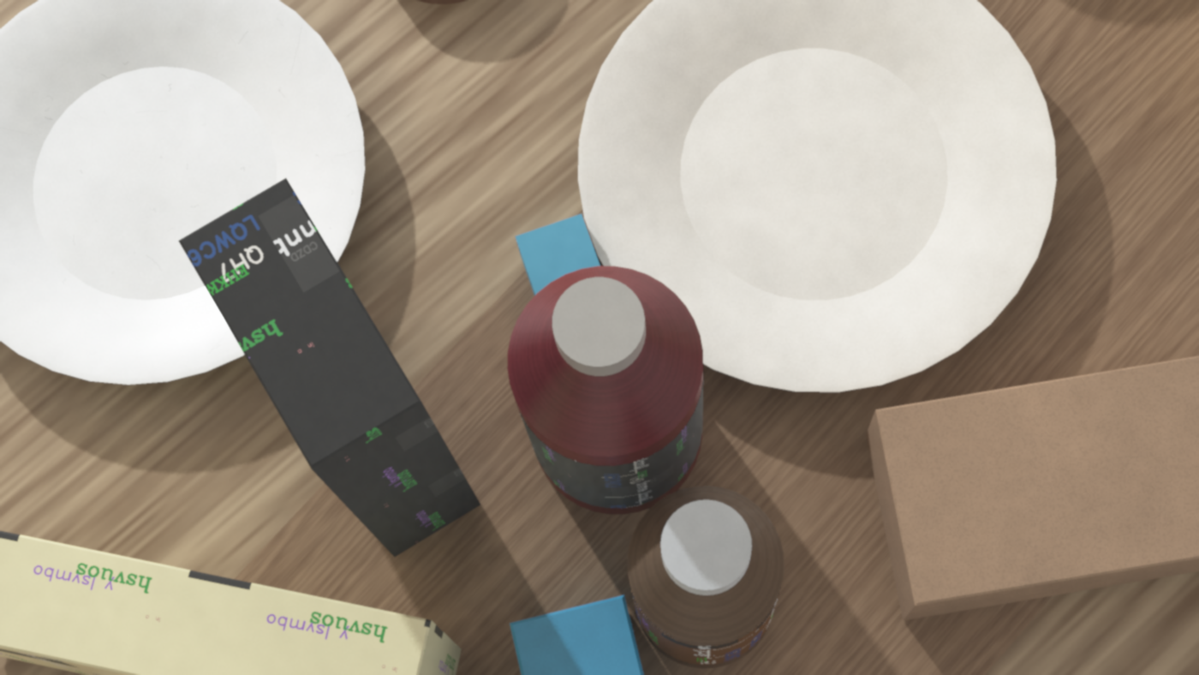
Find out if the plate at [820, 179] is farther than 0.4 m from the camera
Yes.
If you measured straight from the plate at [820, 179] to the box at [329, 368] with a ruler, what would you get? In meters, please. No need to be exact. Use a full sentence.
The estimated distance from the box at [329, 368] to the plate at [820, 179] is 0.28 m.
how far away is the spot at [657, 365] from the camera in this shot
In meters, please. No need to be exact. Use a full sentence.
The spot at [657, 365] has a depth from the camera of 0.69 m.
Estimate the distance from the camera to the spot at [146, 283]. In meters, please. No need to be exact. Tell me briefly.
The spot at [146, 283] sits 0.85 m from the camera.
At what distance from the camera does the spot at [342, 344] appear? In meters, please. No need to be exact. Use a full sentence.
In this image, the depth of the spot at [342, 344] is roughly 0.65 m.
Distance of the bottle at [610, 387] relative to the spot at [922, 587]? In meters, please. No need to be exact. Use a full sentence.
The vector from the spot at [922, 587] to the bottle at [610, 387] has a length of 0.16 m.
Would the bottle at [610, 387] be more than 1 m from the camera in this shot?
No.
